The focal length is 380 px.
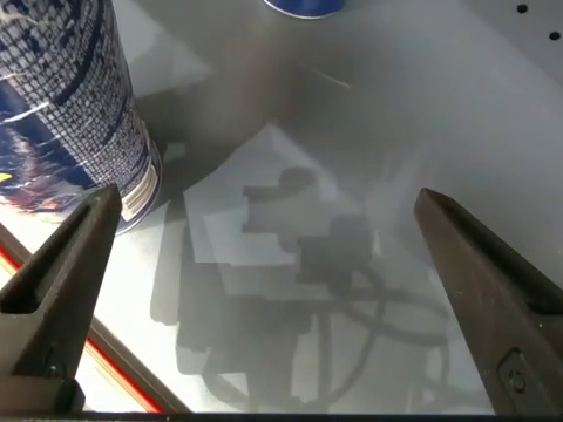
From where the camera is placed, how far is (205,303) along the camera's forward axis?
198 mm

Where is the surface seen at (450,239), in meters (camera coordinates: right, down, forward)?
(0.044, 0.008, 0.106)

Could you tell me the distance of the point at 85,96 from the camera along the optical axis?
9.4 cm

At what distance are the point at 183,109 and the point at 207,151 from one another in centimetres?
2.9

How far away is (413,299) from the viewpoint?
229mm

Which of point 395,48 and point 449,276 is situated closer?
point 449,276

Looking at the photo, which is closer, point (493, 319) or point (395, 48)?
point (493, 319)

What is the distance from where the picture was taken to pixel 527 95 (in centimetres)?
29.0

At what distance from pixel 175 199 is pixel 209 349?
0.081 metres

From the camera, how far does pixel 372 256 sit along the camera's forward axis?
9.01 inches

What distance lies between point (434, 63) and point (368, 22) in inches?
2.11

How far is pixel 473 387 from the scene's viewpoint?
225mm

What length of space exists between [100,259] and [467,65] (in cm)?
28.1

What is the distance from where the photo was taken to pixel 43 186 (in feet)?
0.372

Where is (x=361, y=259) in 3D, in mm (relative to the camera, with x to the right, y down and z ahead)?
(46, 28, 227)

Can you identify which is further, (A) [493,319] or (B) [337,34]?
(B) [337,34]

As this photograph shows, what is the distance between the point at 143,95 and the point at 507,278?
19.5cm

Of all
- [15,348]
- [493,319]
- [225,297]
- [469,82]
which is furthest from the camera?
[469,82]

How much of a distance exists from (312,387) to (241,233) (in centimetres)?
8.8

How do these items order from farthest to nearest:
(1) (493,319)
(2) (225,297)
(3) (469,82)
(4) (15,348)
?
(3) (469,82), (2) (225,297), (1) (493,319), (4) (15,348)

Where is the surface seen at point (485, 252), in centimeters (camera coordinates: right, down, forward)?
(4.9, 1.0, 9.8)

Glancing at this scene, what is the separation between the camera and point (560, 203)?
0.272 meters

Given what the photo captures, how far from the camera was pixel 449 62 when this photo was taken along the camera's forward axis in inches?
11.00
